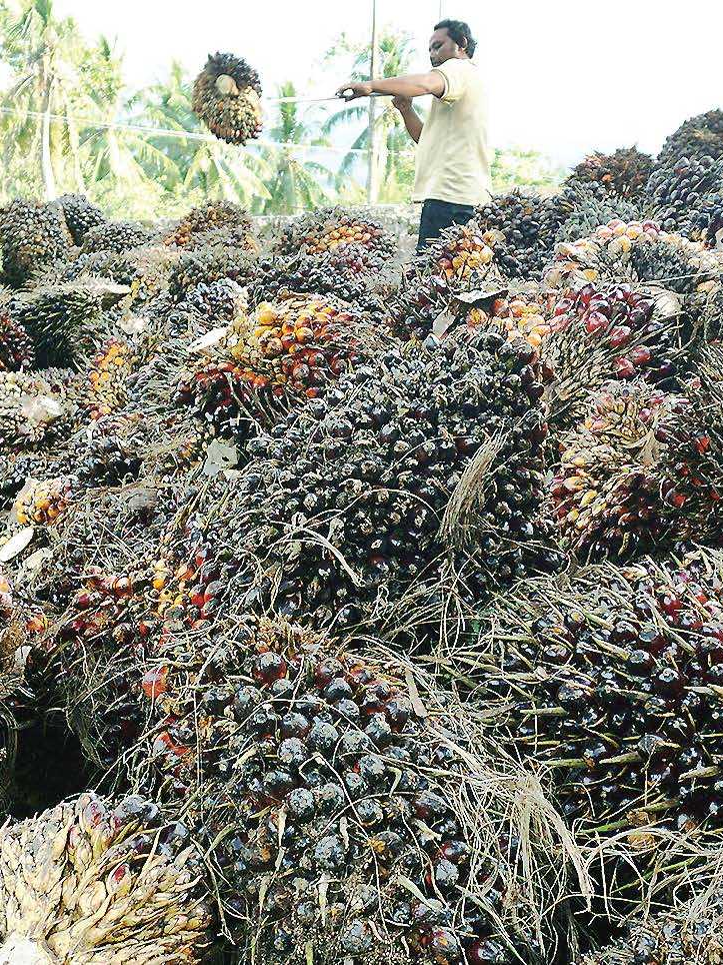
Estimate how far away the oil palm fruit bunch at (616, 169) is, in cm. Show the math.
Endpoints: (572, 168), (653, 172)
Physical span: about 29.7 cm
Span in pixels = sqrt((653 - 572)^2 + (172 - 168)^2) = 81 px
Focal length: about 1120 px
Distance from the camera = focal length * physical span / span in pixels = 1120 * 29.7 / 81 = 410.7 cm
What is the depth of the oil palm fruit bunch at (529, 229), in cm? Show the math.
Endpoints: (475, 217), (569, 217)
Physical span: about 27.7 cm
Span in pixels = 569 - 475 = 94 px
Distance from the camera = focal length * physical span / span in pixels = 1120 * 27.7 / 94 = 330.0 cm
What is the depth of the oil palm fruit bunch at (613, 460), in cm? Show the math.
Endpoints: (606, 383), (605, 559)
Physical span: about 32.0 cm
Span in pixels = sqrt((606 - 605)^2 + (559 - 383)^2) = 176 px
Distance from the camera = focal length * physical span / span in pixels = 1120 * 32.0 / 176 = 203.6 cm
